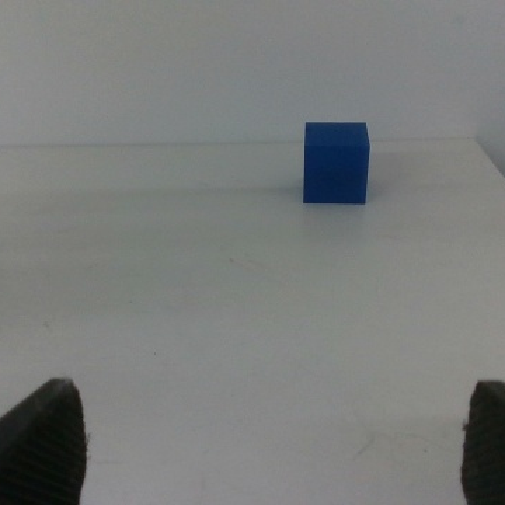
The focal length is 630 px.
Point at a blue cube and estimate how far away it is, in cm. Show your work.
Pixel: (335, 163)
Edges: (336, 122), (336, 202)
Span in pixels = 202 − 122 = 80 px
Physical span ≈ 6.8 cm
Distance = focal length × physical span ÷ span in pixels = 630 × 6.8 ÷ 80 = 53.5 cm
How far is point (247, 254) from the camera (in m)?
0.45
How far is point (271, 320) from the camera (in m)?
0.39
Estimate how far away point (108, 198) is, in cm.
54.5
